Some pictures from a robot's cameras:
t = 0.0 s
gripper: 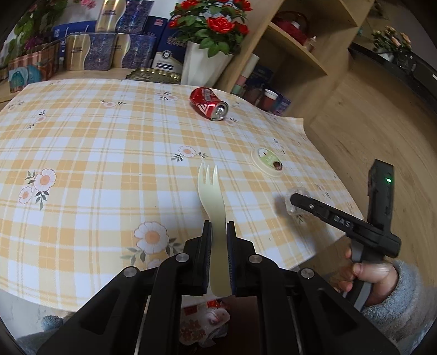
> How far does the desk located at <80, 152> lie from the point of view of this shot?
19.2 centimetres
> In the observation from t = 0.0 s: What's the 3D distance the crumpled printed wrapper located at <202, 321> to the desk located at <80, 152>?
45.1 centimetres
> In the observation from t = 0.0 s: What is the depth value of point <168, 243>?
17.5 centimetres
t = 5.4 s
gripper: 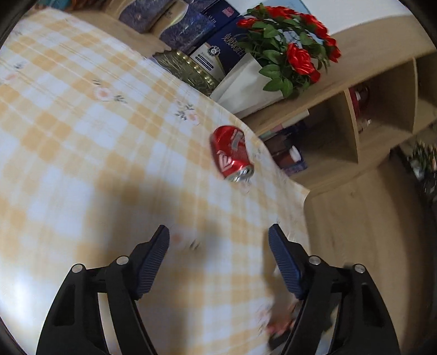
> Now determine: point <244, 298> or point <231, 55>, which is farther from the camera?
Point <231, 55>
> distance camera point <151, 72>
27.3 centimetres
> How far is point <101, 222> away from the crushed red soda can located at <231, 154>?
22.4 centimetres
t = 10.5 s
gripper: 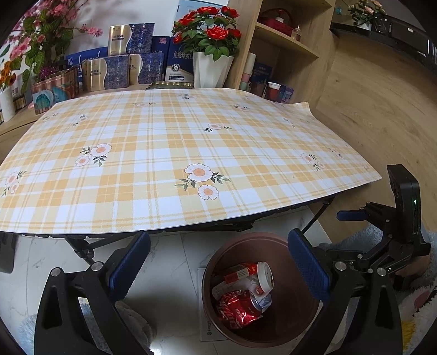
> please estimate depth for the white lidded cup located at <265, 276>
36.5 centimetres
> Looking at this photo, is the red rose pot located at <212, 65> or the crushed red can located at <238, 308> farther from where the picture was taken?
The red rose pot
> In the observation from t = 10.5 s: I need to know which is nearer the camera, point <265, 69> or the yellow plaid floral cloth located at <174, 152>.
The yellow plaid floral cloth located at <174, 152>
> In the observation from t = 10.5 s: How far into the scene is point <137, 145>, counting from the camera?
26.1 centimetres
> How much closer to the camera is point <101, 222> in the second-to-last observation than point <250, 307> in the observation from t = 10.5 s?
15.1 centimetres
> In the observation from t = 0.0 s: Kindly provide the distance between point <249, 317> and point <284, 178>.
37.5 centimetres
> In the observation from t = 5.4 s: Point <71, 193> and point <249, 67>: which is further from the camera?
Point <249, 67>
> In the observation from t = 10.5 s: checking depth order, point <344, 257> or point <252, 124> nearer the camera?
Point <344, 257>
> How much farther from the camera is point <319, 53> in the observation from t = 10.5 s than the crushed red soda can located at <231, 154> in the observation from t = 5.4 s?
31.2 centimetres
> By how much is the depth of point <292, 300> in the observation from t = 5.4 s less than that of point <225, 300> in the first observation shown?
5.5 centimetres
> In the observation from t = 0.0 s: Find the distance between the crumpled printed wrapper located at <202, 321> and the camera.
31.4 centimetres
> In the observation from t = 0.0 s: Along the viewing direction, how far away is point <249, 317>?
33.4 centimetres
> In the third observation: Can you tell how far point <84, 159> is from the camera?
21.0 centimetres
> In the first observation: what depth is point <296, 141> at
63.0 centimetres
